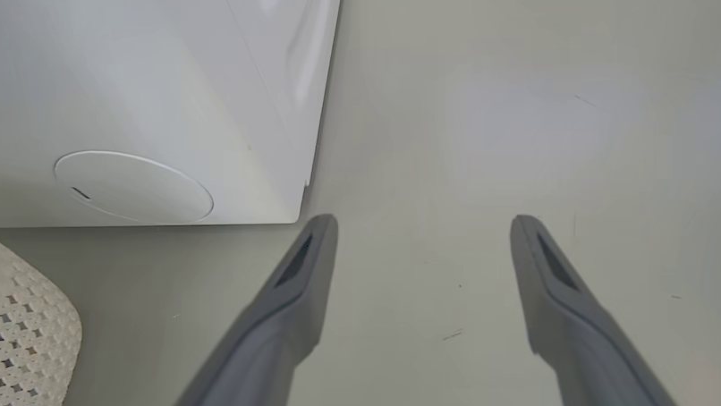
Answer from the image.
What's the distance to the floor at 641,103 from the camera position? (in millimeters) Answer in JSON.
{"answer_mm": 406}
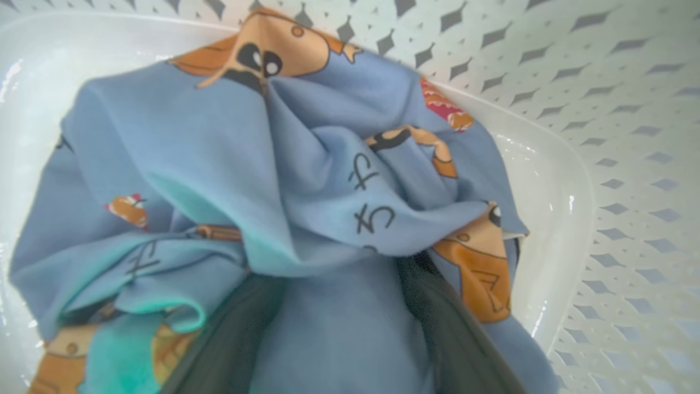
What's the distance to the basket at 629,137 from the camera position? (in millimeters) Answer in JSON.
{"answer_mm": 74}
